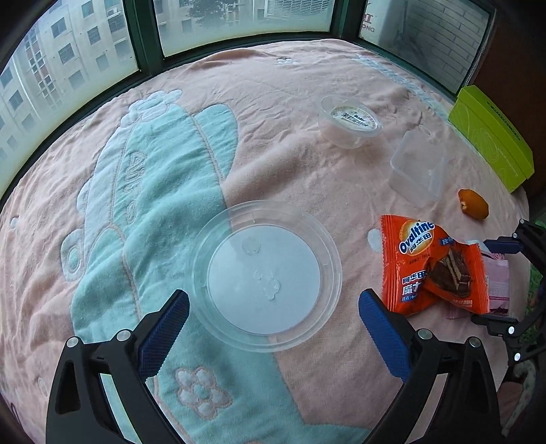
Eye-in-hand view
**i need the depth for the spot at [320, 332]
(Unit: cm) No need to be exact.**
12

**Which is farther from the spot the photo was taken from, the spot at [322, 148] or the spot at [259, 391]?**
spot at [322, 148]

**Straight-line distance, the spot at [322, 148] to the spot at [259, 391], in cm? No need to be exact.**
20

